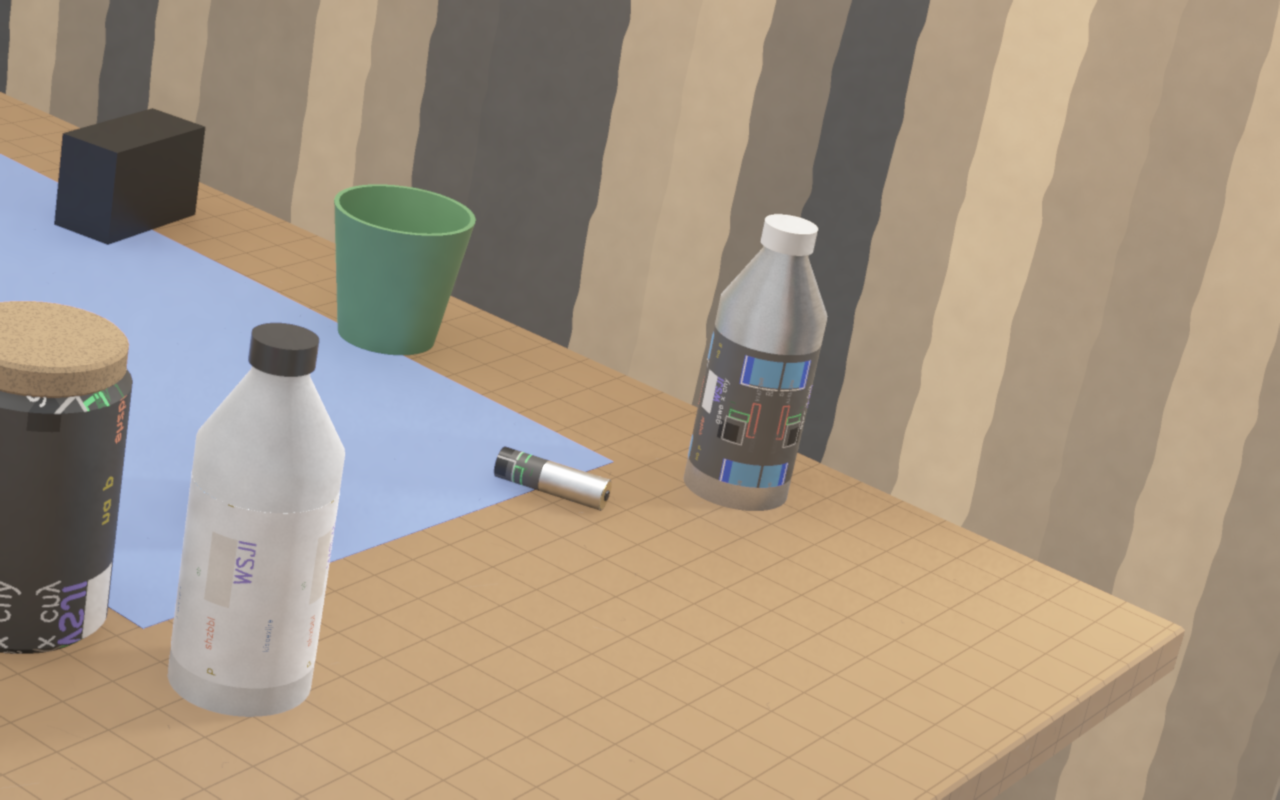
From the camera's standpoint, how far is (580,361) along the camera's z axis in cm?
160.6

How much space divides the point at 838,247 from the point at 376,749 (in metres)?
0.741

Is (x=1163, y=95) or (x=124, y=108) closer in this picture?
(x=1163, y=95)

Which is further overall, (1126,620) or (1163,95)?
(1163,95)

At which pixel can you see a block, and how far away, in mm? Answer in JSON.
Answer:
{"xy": [128, 175], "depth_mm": 1638}

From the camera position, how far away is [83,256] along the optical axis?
161.8 centimetres

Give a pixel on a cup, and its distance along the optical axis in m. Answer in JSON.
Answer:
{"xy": [396, 266], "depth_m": 1.525}

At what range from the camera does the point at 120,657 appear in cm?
117.0

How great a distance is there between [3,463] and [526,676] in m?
0.273

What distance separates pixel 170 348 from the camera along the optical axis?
1.507m

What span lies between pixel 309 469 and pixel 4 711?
173 millimetres

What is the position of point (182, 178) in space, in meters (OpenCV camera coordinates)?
(-0.308, -0.149, 1.695)

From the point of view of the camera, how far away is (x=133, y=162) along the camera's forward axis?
64.50 inches

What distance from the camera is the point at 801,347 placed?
4.621 feet

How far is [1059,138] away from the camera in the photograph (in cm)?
165.7

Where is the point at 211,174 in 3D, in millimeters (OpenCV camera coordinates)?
(-363, -191, 2131)

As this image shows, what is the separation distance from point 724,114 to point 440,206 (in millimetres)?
301

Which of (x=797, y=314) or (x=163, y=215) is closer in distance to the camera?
(x=797, y=314)

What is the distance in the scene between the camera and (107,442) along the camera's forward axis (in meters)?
1.130
